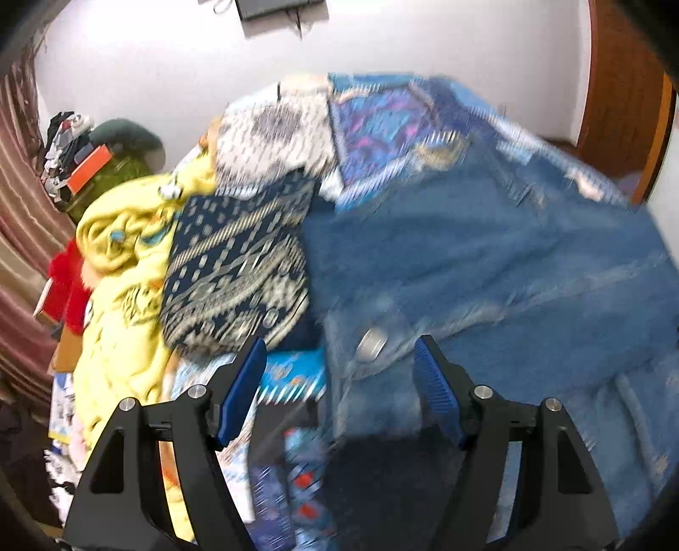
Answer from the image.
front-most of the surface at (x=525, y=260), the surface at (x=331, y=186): the surface at (x=525, y=260)
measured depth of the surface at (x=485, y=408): 6.1 centimetres
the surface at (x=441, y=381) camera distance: 7.8 centimetres
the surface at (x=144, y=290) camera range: 26.0 centimetres
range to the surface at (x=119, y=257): 28.9 centimetres
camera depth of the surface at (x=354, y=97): 48.2 centimetres
